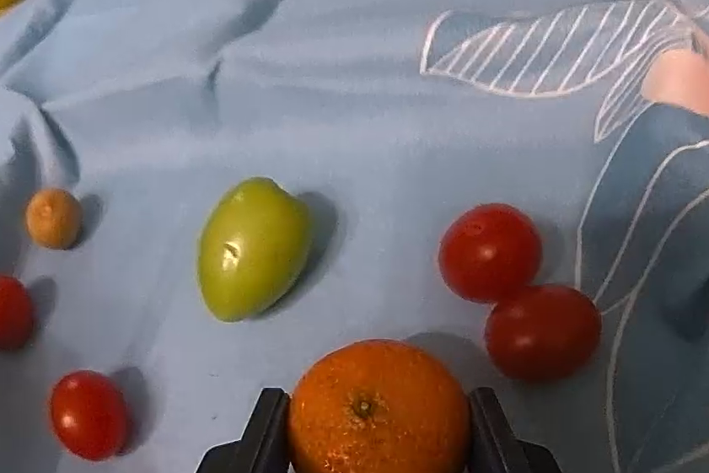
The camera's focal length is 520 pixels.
[request] Is it correct to say that the smaller orange seen at <378, 432> sits nearer to the camera than the green tomato seen at <253, 248>?
[reply] yes
[request] If a second camera were placed far out along the first camera's view direction, facing back at it, which object would it see as more distant, the green tomato seen at <253, 248> or the smaller orange seen at <378, 432>?
[reply] the smaller orange
[request] Two claims: the smaller orange seen at <378, 432> is to the left of the green tomato seen at <253, 248>, or the smaller orange seen at <378, 432> is to the right of the green tomato seen at <253, 248>, from the camera's view. Which direction appears in the true claim: right or left?
[reply] right
[request] Suppose the smaller orange seen at <378, 432> and the green tomato seen at <253, 248> swapped spots. In the image, which side of the green tomato seen at <253, 248> would the smaller orange seen at <378, 432> then be on: left or right?
[reply] left
